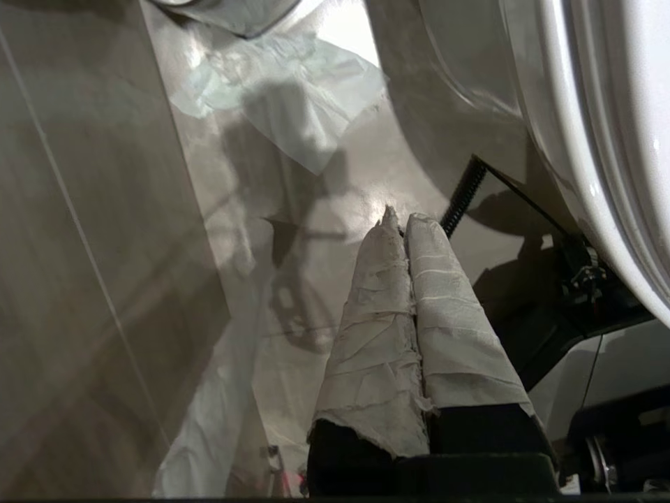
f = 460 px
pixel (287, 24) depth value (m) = 0.60
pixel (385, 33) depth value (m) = 0.61
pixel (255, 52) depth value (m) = 0.61
